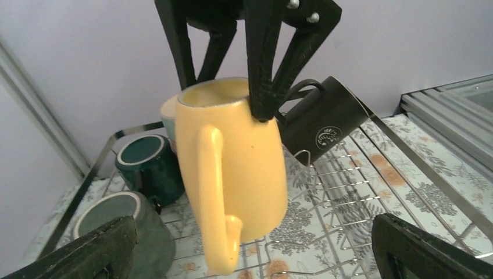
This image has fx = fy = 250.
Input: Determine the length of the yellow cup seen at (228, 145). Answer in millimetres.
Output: Approximately 117 millimeters.
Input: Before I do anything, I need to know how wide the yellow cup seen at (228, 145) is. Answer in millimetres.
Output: Approximately 70 millimeters.
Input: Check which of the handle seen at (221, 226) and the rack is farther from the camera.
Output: The rack.
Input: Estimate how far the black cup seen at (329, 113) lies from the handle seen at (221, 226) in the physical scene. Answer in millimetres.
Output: Approximately 250 millimeters.
